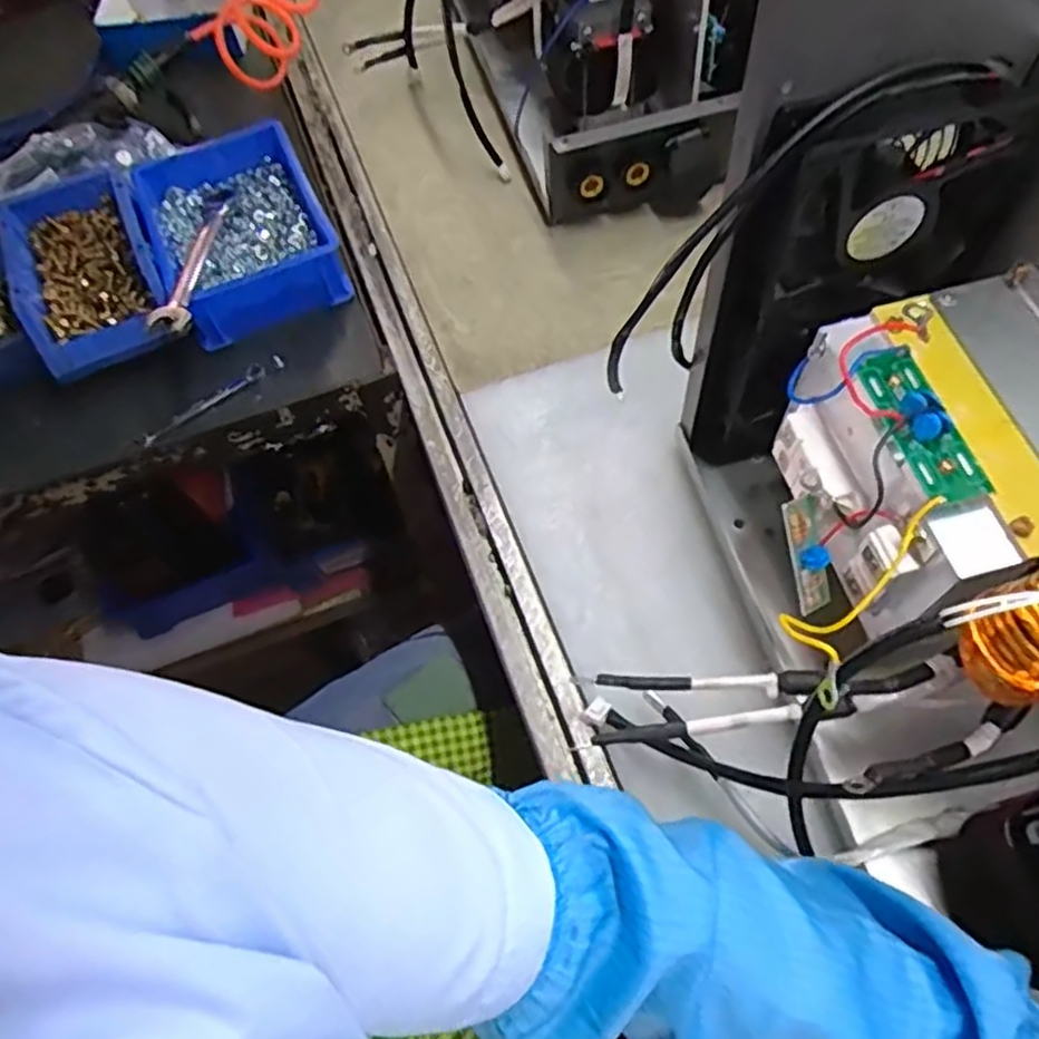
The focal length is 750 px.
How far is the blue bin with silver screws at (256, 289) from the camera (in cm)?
71.0
